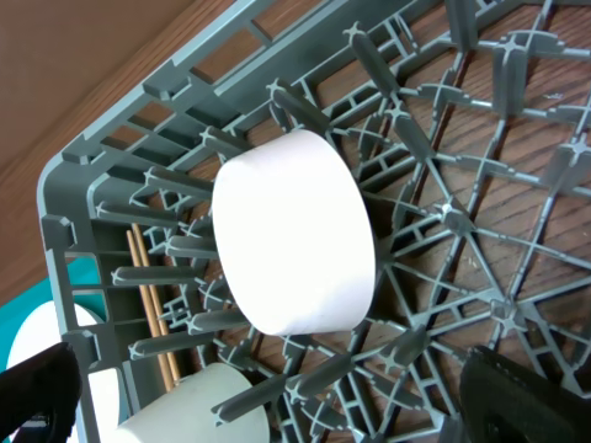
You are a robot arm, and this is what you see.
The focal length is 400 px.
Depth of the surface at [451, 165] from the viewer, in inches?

approximately 10.2 in

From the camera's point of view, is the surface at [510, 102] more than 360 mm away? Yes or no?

no

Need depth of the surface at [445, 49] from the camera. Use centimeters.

approximately 27.1 cm

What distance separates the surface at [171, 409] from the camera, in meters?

approximately 0.243 m

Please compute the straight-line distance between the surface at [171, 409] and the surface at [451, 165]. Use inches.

approximately 9.2 in

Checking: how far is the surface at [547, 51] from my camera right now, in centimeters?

approximately 23.5 cm

